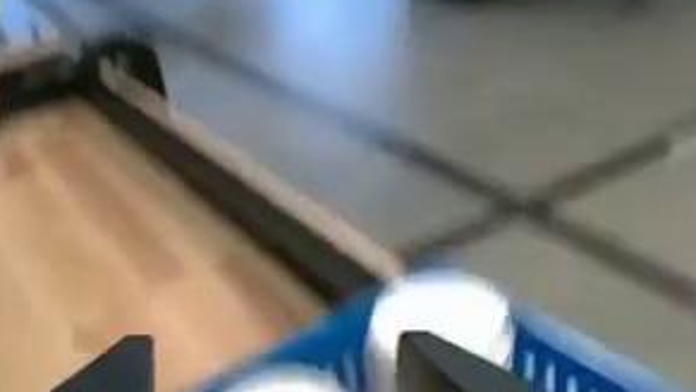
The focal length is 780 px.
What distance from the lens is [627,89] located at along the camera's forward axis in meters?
2.511

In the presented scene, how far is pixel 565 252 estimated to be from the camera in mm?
1816

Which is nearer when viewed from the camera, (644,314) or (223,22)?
(644,314)

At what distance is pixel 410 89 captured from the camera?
2.702 metres

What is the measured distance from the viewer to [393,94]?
267.5 cm

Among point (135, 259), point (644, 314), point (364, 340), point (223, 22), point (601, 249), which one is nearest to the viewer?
point (364, 340)

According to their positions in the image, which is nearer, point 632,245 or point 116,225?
point 116,225

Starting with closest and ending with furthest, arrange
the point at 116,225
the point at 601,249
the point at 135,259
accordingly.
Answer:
the point at 135,259
the point at 116,225
the point at 601,249

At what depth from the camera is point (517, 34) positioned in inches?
119.71

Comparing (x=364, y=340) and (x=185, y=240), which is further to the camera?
(x=185, y=240)

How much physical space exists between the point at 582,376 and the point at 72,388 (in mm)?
162

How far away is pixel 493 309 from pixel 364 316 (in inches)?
3.21

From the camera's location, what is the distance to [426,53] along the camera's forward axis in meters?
2.981

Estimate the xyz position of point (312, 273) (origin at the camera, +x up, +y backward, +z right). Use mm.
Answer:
(-34, -342, -17)

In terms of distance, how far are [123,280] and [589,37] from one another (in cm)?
281.3

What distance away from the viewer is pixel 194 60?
320.9 centimetres

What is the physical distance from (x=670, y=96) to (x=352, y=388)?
7.911 ft

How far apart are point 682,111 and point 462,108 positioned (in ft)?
1.955

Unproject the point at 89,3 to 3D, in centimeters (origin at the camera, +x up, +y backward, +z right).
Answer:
(108.1, -426.0, -145.0)

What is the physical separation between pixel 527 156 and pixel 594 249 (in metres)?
0.449

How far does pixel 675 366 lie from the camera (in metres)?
1.489

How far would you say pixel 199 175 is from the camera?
1.429 ft

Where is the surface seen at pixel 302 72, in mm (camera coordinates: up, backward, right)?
(456, -2955, -181)
